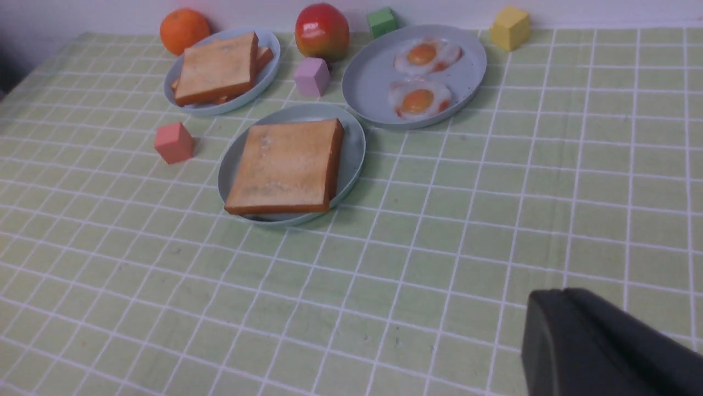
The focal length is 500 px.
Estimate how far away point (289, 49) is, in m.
0.770
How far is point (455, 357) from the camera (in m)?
0.422
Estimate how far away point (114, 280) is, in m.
0.574
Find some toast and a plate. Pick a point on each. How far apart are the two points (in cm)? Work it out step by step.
Toast: at (289, 163), depth: about 55.6 cm
Plate: at (369, 76), depth: about 67.4 cm
Offset in the image plane: about 15.8 cm
Depth offset = 67.4 - 55.6 = 11.8 cm
Distance = sqrt(offset in the image plane^2 + depth offset^2) = sqrt(15.8^2 + 11.8^2) = 19.7 cm
